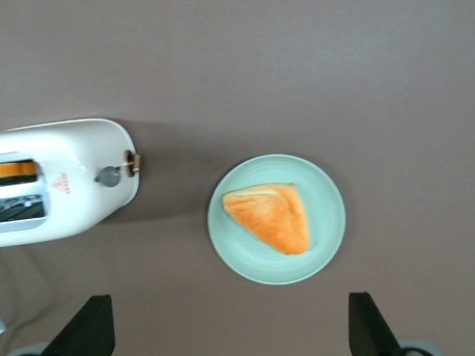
- Which direction, left or right, do you sweep the toaster at (27,193) to get it farther from the gripper, as the camera sees it?
= left
- Someone meant to say 'the left one' of the toaster at (27,193) and the button at (107,178), as the camera sees them, but said 'the right one' by mistake. Which did they intend, the toaster at (27,193) or the button at (107,178)?
= the toaster
- Say someone nudges the button at (107,178) straight toward the middle of the picture. Would it slide right or left?
= right
